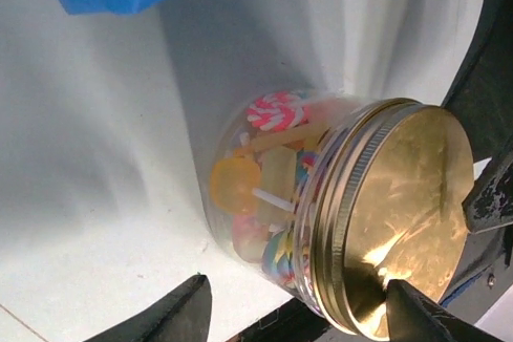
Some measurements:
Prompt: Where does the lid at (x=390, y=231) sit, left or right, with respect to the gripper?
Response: Right

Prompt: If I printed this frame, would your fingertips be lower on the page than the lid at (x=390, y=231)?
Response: Yes

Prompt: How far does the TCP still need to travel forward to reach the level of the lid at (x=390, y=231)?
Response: About 1.1 cm

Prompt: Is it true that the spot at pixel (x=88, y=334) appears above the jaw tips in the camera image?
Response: No

